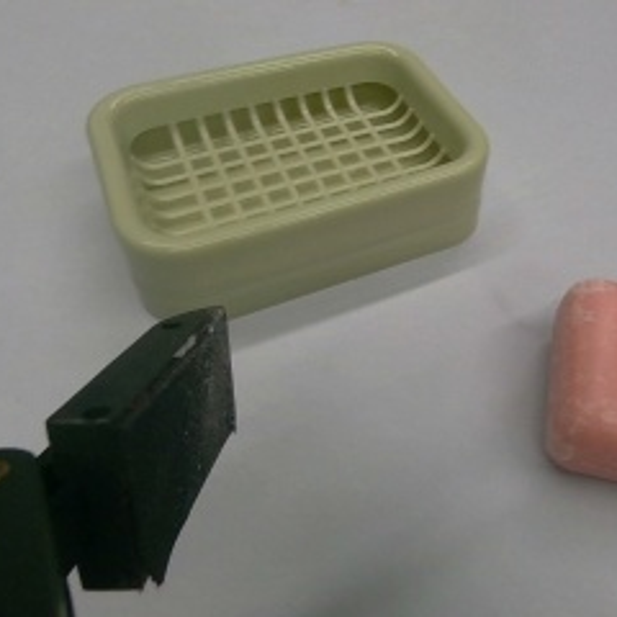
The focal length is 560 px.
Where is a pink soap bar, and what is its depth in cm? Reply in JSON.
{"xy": [605, 446], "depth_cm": 13.3}
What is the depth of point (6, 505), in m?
0.055
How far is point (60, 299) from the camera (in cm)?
17.6
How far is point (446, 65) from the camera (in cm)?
27.1
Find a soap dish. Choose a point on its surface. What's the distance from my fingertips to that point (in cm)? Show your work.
Where the fingertips would meet: pixel (439, 340), depth ≈ 11.2 cm
Soap dish: pixel (291, 165), depth ≈ 19.5 cm
Ahead = object depth − fingertip depth = 19.5 − 11.2 = 8.3 cm
Right of the fingertips ≈ -4.4 cm
Down from the fingertips ≈ -5.6 cm
Total distance = √(ahead² + right² + down²) = √(8.3² + (-4.4)² + (-5.6)²) = 10.9 cm
